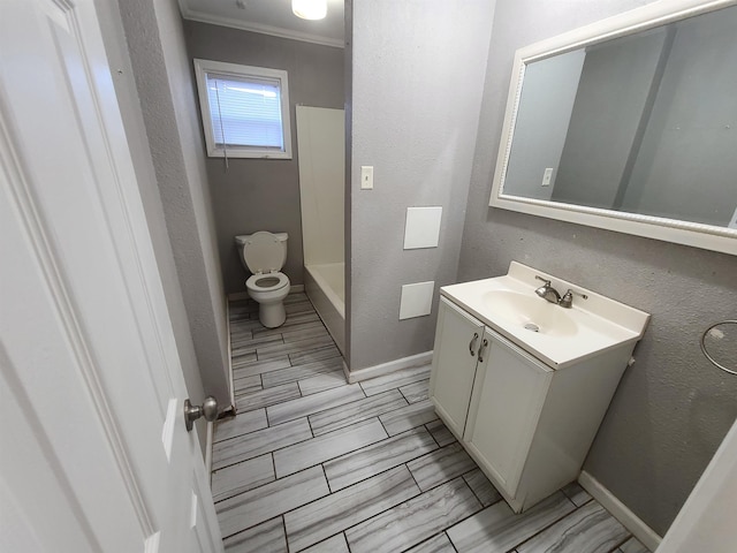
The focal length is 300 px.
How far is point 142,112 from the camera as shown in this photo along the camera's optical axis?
42.7 inches

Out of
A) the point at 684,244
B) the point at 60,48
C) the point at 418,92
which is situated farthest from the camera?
the point at 418,92

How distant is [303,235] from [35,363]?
296 centimetres

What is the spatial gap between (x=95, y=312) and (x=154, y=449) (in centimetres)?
26

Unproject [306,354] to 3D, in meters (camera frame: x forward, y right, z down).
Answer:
(2.30, -0.47, 0.60)

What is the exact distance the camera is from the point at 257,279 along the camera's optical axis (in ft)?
8.98

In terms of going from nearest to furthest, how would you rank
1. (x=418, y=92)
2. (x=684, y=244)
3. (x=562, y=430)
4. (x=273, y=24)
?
1. (x=684, y=244)
2. (x=562, y=430)
3. (x=418, y=92)
4. (x=273, y=24)

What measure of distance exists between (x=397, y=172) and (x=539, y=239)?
2.65 ft

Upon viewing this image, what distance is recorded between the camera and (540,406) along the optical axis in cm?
108

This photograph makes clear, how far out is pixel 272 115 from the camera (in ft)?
8.87

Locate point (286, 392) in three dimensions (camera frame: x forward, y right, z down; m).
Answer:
(1.93, -0.53, 0.75)

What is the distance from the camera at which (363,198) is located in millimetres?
1613

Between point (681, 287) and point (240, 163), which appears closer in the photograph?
point (681, 287)

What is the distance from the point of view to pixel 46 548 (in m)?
0.24

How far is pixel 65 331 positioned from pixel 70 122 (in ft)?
0.80

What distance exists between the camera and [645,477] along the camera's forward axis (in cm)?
121

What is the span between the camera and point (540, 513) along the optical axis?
52.4 inches

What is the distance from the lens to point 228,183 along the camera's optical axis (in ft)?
8.81

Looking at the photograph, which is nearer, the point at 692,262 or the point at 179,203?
the point at 692,262

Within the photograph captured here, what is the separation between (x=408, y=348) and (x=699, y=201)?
5.25 feet

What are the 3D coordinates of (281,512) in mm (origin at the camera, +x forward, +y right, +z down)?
(1297, -378, 1023)

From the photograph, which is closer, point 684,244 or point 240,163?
point 684,244

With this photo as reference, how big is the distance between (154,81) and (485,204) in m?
1.64
